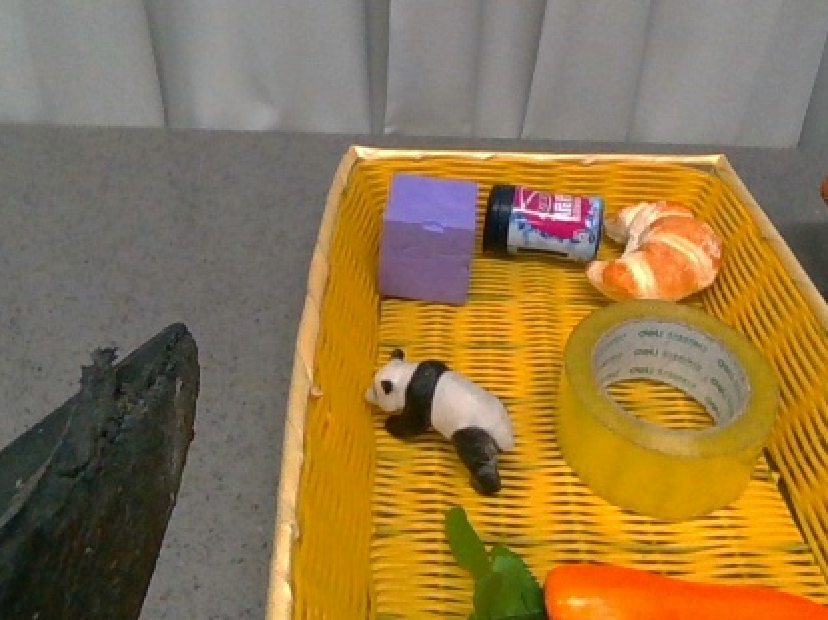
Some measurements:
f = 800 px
The tape has a width of 10.0 cm.
From the viewpoint of this photo, the tape is 37.7 cm away.
